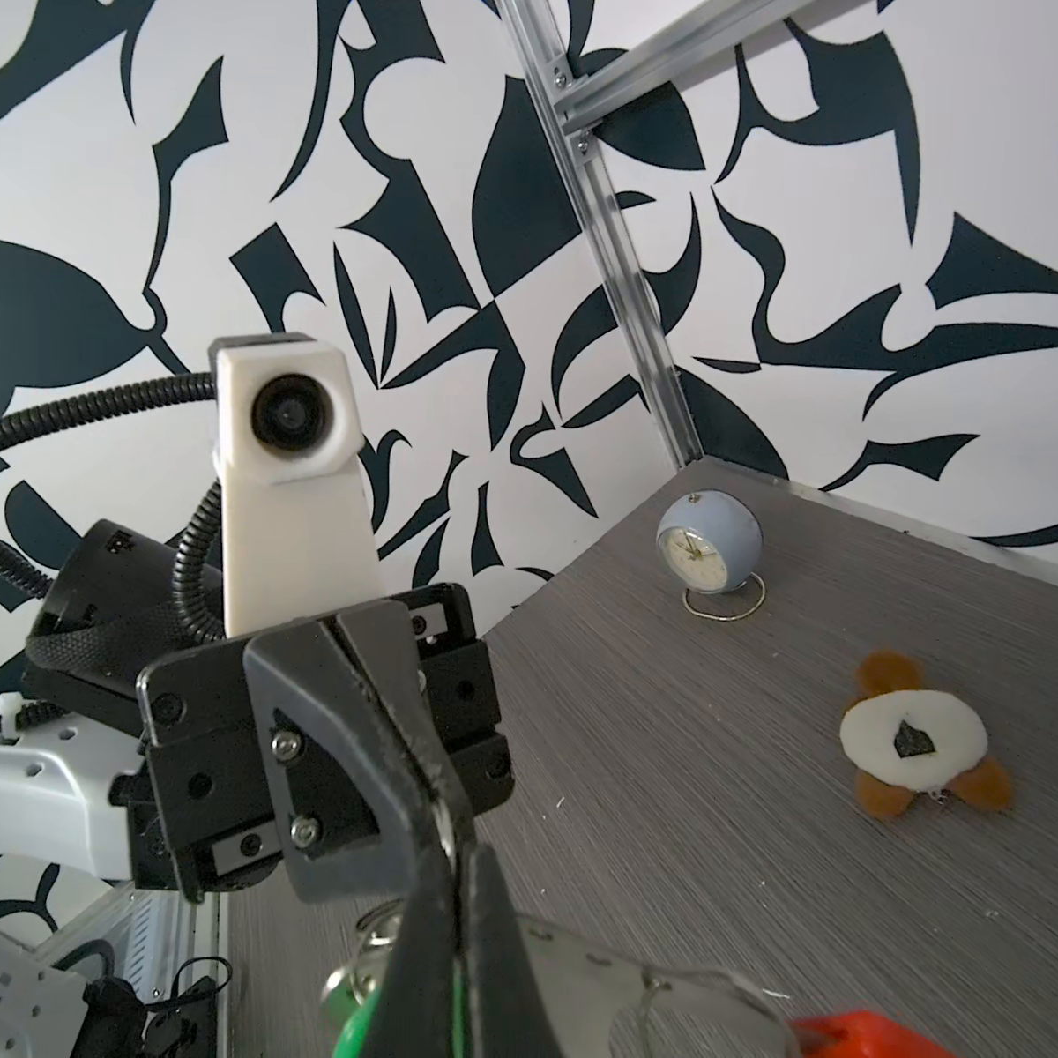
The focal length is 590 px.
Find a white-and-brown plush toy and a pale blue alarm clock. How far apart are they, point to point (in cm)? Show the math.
White-and-brown plush toy: at (916, 740), depth: about 36.4 cm
Pale blue alarm clock: at (710, 531), depth: about 51.6 cm
Gap across the image: about 13.7 cm
Depth gap = 51.6 - 36.4 = 15.2 cm
Straight-line distance = sqrt(gap across the image^2 + depth gap^2) = sqrt(13.7^2 + 15.2^2) = 20.5 cm
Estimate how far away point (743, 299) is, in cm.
58.1
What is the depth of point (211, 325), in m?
0.583
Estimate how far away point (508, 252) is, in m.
0.662
